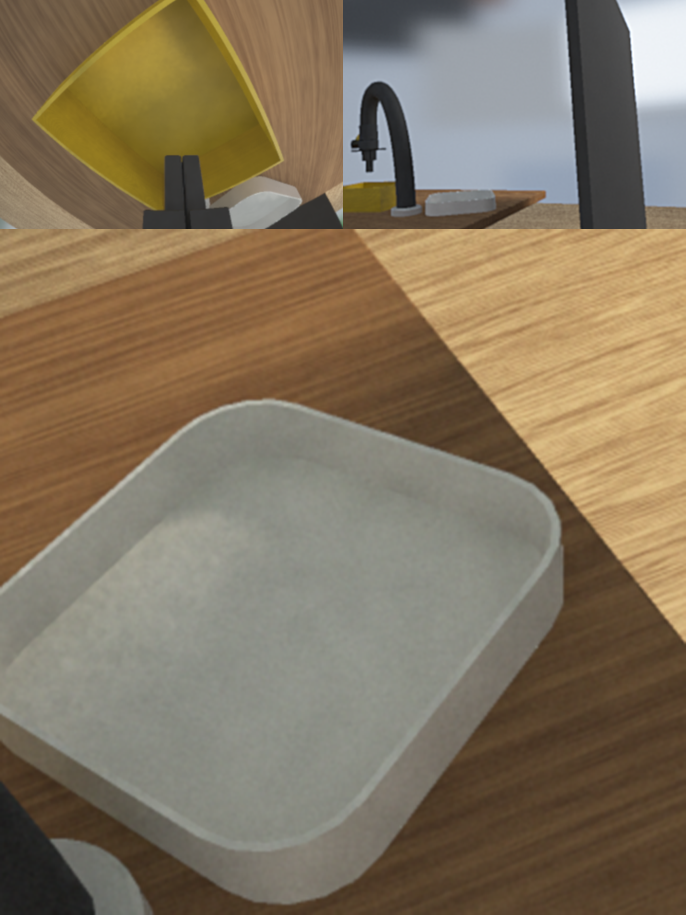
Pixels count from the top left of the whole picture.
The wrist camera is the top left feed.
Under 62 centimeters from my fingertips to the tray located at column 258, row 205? Yes.
